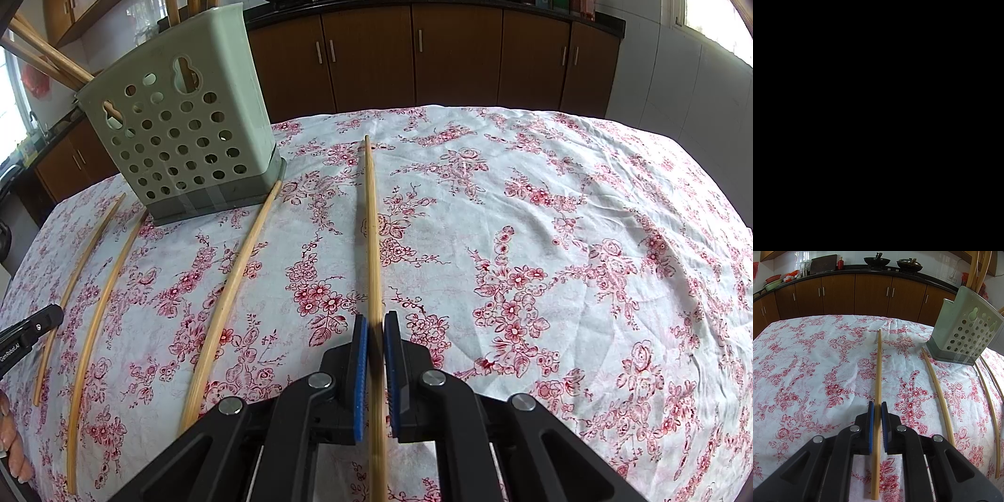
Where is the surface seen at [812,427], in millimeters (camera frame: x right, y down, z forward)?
(-70, 54, 105)

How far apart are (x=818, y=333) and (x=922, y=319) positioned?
53.49 inches

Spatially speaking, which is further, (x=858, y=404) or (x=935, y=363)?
(x=935, y=363)

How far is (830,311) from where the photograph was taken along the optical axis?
116.3cm

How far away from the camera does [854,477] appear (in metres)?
0.079

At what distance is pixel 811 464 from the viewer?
3.9 centimetres

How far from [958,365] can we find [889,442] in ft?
0.714

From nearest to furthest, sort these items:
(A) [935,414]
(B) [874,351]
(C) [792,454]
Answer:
1. (C) [792,454]
2. (A) [935,414]
3. (B) [874,351]

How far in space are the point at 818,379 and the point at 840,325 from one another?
5.93 inches

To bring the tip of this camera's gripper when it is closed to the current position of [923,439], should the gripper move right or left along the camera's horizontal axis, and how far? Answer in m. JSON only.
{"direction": "right", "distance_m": 0.033}

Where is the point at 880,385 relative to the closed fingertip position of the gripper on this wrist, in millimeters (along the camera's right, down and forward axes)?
(4, -24, 16)

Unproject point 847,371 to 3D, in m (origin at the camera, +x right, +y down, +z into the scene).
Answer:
(-0.042, -0.007, 0.158)

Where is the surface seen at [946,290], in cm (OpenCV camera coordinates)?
(76.5, -95.8, 90.4)

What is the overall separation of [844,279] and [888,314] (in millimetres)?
648

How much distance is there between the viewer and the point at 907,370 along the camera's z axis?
0.567ft

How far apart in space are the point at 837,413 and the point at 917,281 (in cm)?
135.6

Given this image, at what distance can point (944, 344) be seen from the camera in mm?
176

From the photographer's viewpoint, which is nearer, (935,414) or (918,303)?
(935,414)

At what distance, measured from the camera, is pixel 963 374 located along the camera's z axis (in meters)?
0.186

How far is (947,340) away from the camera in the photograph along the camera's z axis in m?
0.168

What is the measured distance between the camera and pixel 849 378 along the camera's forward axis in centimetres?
15.1

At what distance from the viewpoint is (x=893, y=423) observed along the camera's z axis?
0.085 meters

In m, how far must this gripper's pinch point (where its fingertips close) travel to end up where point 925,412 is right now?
0.060

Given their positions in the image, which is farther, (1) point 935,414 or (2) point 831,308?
(2) point 831,308

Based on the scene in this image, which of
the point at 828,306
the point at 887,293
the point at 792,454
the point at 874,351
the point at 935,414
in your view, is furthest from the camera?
the point at 828,306

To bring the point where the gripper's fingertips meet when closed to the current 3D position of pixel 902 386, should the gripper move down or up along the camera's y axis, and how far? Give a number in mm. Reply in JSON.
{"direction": "up", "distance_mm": 22}

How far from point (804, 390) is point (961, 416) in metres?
0.216
